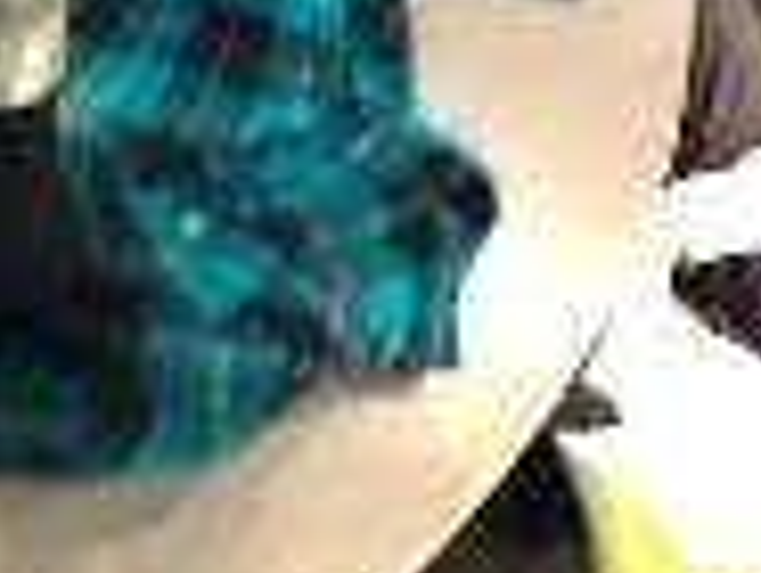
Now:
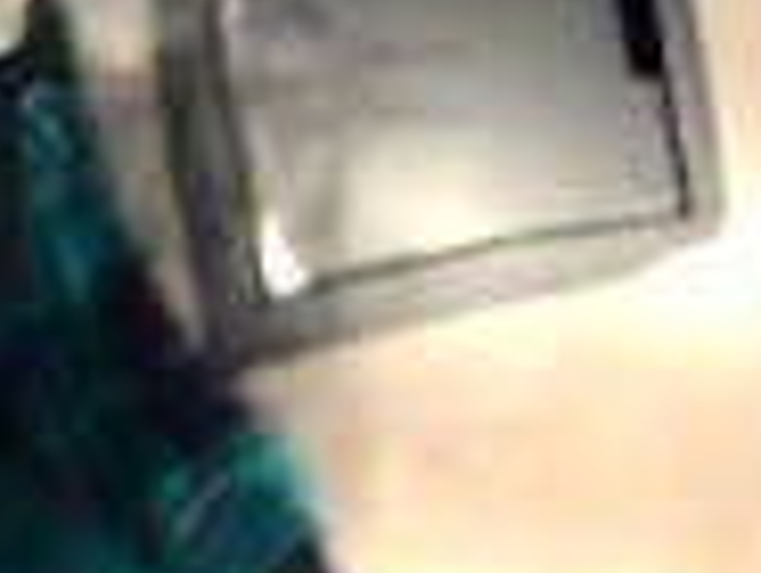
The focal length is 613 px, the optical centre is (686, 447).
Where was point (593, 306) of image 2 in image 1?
[514, 4]
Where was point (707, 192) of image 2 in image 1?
out of view
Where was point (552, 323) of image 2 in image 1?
[494, 4]
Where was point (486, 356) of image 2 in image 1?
[463, 7]
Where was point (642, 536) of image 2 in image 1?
[530, 113]
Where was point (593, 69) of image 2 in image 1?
out of view
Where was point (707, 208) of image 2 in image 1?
out of view
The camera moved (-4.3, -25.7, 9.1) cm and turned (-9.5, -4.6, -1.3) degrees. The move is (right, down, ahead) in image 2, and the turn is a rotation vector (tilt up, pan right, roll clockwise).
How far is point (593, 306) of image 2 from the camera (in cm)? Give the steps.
Same point in image 1: (514, 4)
Lens distortion: too large to triangulate
Depth ~ 15.9 cm
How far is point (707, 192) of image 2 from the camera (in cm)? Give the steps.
Same point in image 1: out of view, so can't triangulate
Depth ~ 16.7 cm
